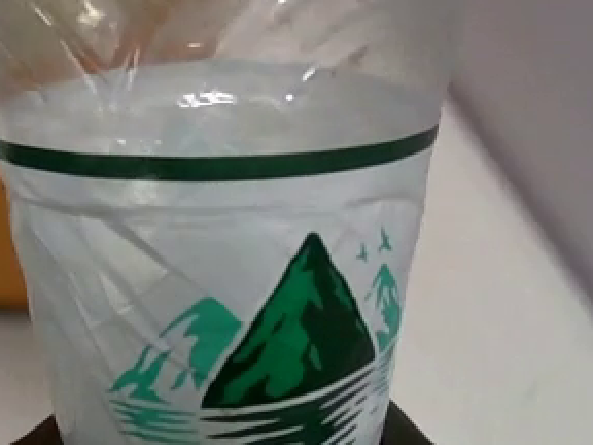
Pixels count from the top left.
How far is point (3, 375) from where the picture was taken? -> About 43.9cm.
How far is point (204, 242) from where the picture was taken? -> Looks like 7.7cm.
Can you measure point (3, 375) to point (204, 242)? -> About 40.2cm, straight-line.
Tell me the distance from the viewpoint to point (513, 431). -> Maybe 47.7cm.
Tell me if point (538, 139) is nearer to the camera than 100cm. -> yes
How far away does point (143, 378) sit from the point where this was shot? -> That's 8.1cm.
